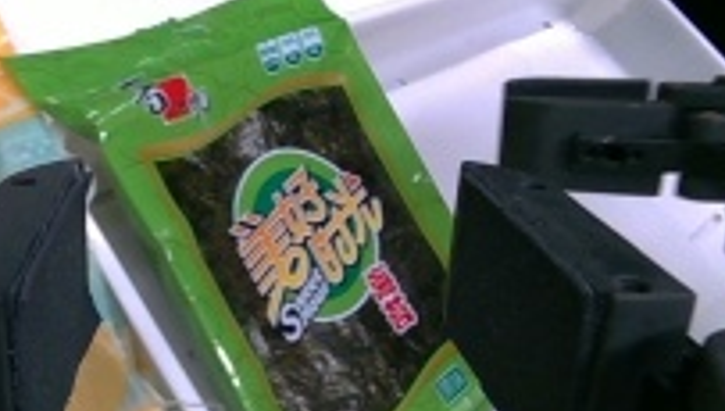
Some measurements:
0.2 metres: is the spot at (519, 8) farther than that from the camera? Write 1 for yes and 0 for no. 1
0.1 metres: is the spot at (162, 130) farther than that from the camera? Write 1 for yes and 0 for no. 1
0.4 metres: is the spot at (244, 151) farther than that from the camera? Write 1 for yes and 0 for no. 0
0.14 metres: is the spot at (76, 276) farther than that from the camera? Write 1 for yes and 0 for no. 0
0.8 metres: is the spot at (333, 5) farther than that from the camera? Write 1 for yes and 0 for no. 0
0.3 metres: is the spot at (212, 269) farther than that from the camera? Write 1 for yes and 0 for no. 0
